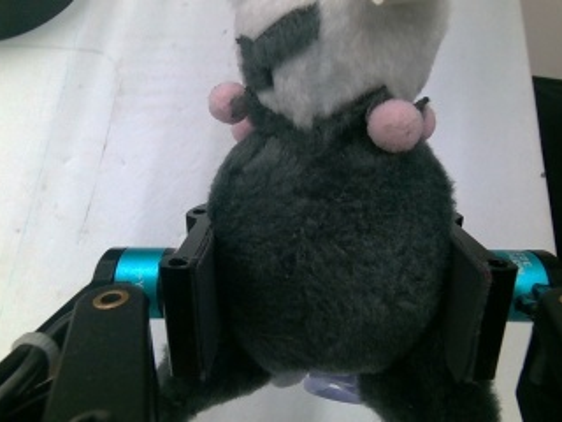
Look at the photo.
(1) how far away is the plush toy located at (329,238) from the camera in this shot
Solution: Approximately 66 millimeters.
(2) Tell me the distance between the plush toy located at (329,238) and the spot at pixel (506,27).
Solution: Approximately 266 millimeters.
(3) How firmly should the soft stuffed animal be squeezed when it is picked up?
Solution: Gently, just enough to hold it.
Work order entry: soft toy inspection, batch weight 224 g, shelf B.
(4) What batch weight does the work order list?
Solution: 224 g
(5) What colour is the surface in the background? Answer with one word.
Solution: White
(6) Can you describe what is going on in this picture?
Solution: A gripper with black jaws is holding a dark grey and white stuffed animal by its round body. The toy has pink pom-pom-like balls on both sides near its neck. Below it is a pale, slightly marked surface, and the gripper has bright blue metallic parts on both sides.
